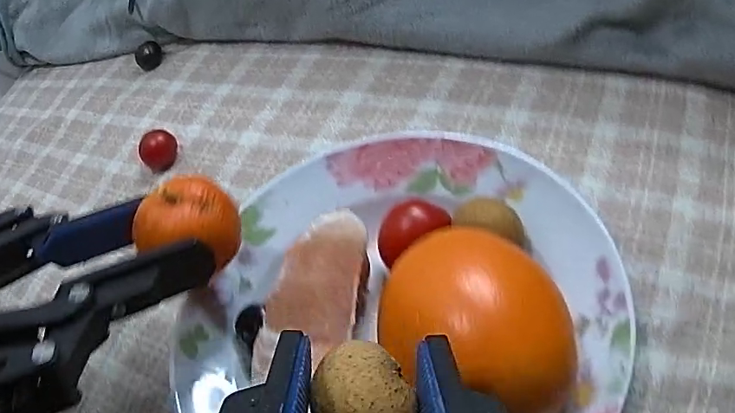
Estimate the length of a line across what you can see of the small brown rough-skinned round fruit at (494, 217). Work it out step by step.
True size ≈ 2.6 cm
Opposite edges: (460, 206), (524, 227)
Size in pixels = sqrt((524 - 460)^2 + (227 - 206)^2) = 67 px
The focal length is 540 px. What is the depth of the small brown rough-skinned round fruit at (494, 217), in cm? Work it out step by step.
Depth = focal length * true size / size in pixels = 540 * 2.6 / 67 = 21.0 cm
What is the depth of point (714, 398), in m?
0.16
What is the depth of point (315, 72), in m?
0.33
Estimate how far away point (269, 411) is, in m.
0.09
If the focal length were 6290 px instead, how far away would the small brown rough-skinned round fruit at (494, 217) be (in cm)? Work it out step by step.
Depth = focal length * true size / size in pixels = 6290 * 2.6 / 67 = 244.1 cm
